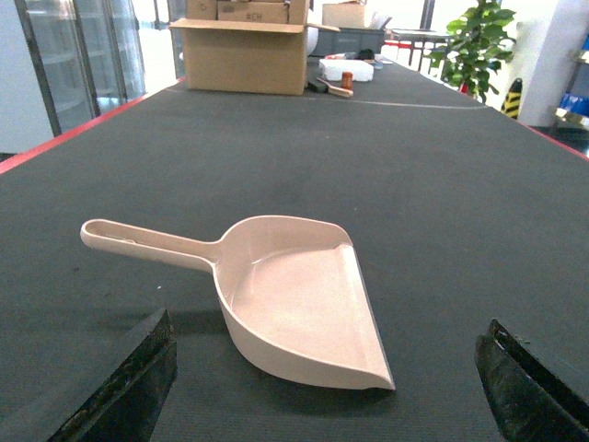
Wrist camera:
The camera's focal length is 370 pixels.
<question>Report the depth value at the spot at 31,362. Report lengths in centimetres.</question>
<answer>31.6 cm</answer>
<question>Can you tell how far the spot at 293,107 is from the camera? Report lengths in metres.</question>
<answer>1.352 m</answer>
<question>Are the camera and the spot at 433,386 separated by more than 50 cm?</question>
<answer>no</answer>
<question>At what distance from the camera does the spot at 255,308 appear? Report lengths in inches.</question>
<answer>15.0 in</answer>
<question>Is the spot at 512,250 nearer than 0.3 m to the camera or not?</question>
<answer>no</answer>
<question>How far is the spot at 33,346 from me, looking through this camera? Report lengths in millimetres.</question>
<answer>331 mm</answer>
